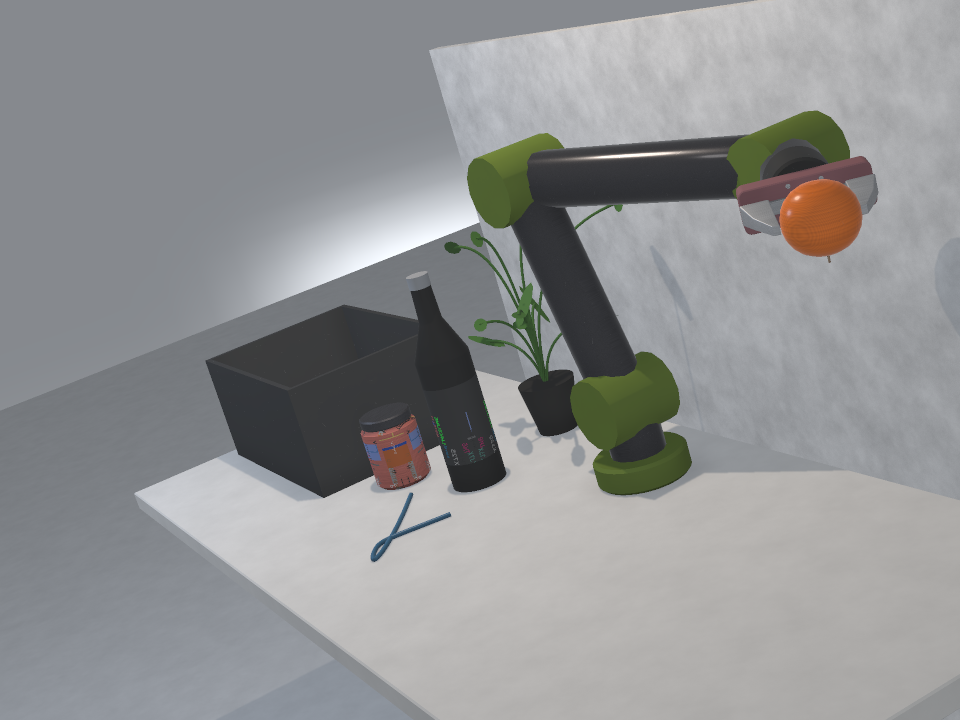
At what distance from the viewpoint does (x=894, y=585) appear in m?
1.50

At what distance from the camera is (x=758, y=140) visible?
1675mm

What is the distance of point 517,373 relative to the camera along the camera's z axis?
4.81m

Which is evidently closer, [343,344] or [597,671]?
[597,671]

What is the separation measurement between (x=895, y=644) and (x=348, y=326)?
1399 mm

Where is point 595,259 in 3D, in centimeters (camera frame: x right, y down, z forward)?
(18.4, -16.0, 245.2)

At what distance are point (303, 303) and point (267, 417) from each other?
4.47 m

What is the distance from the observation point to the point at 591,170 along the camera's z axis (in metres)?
1.83

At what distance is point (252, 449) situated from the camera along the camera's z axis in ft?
8.11

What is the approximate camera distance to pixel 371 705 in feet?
9.77

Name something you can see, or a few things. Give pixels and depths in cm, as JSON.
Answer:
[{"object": "jar", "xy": [394, 446], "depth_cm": 215.0}]

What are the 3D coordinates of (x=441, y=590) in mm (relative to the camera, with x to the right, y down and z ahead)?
(-45, 270, 1799)

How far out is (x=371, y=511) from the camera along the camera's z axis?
2.12 metres

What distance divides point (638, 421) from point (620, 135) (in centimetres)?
54.0

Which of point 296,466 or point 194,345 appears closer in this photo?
point 296,466

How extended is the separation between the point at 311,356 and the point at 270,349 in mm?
75

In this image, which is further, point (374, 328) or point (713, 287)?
point (374, 328)

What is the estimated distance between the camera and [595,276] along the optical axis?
6.289 feet
